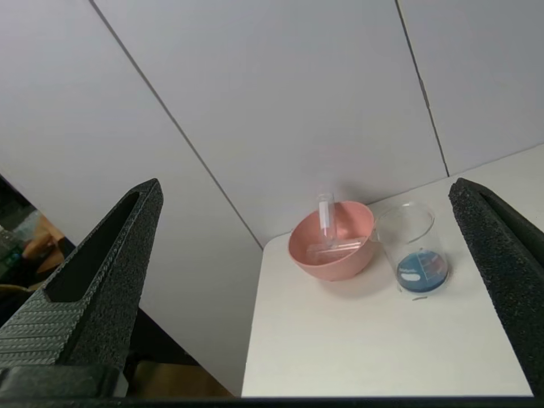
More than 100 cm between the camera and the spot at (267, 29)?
Nope

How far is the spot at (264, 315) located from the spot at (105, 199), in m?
~0.41 m

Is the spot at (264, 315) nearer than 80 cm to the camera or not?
Yep

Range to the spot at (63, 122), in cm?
~66 cm

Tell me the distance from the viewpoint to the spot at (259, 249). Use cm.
~81 cm

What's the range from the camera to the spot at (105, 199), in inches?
~30 in

